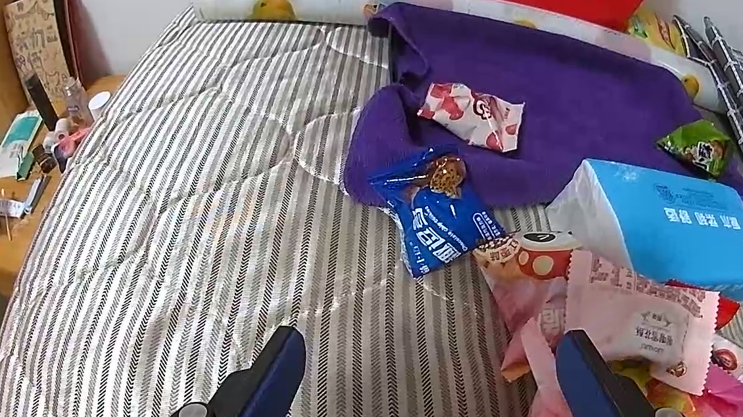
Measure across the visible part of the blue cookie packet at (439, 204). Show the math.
Actual size ≈ 5.9 cm
Edge pixels: (418, 153), (462, 256)
Size in the image = sqrt((462 - 418)^2 + (256 - 153)^2) = 112 px
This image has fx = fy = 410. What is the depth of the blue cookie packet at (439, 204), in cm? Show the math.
Depth = focal length * actual size / size in the image = 410 * 5.9 / 112 = 21.6 cm
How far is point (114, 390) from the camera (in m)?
0.139
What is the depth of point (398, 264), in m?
0.220
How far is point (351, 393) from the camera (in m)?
0.171
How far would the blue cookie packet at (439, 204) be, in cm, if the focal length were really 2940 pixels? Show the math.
Depth = focal length * actual size / size in the image = 2940 * 5.9 / 112 = 154.9 cm
